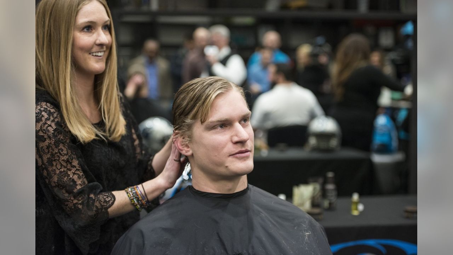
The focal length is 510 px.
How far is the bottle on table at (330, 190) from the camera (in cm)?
262.9
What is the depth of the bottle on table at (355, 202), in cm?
254.5
